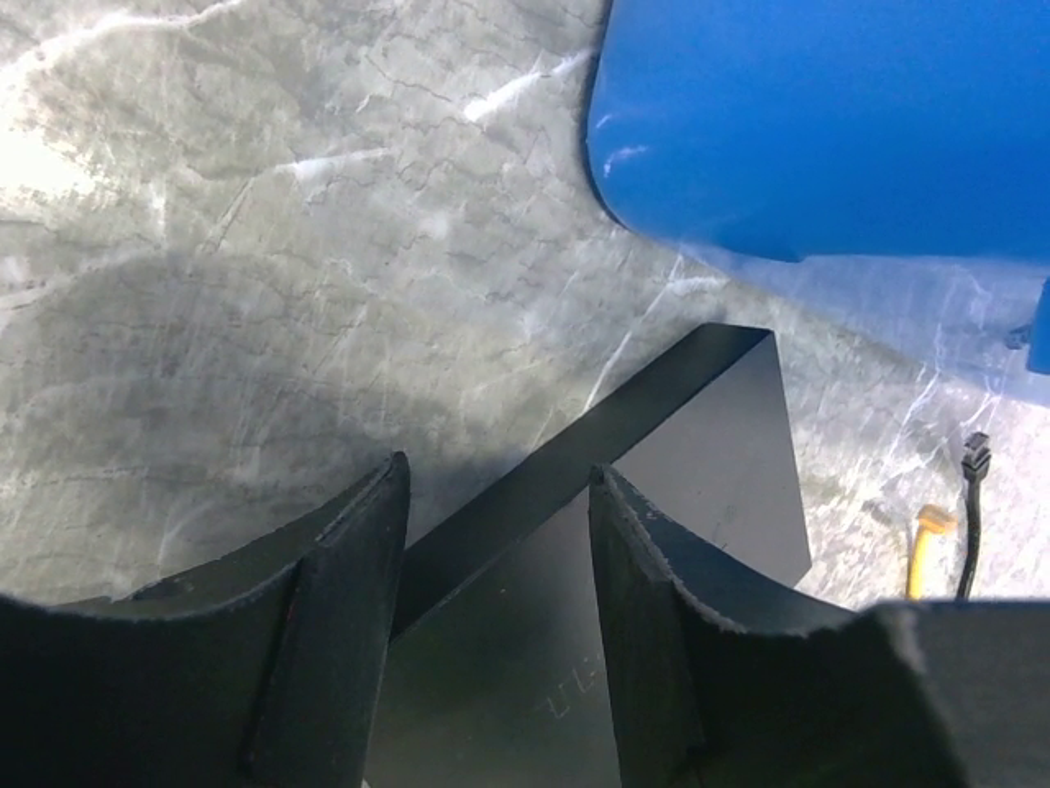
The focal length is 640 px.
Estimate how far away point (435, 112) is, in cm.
14.3
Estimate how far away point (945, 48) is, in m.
0.09
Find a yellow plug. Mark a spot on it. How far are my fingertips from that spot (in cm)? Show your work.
Where the fingertips would meet: at (497, 474), depth ≈ 14.9 cm
Yellow plug: at (939, 521), depth ≈ 35.4 cm
Ahead = object depth − fingertip depth = 35.4 − 14.9 = 20.5 cm
Right of the fingertips ≈ 23.8 cm
Down from the fingertips ≈ 5.1 cm
Straight-line distance = √(ahead² + right² + down²) = √(20.5² + 23.8² + 5.1²) = 31.8 cm
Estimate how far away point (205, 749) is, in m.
0.06
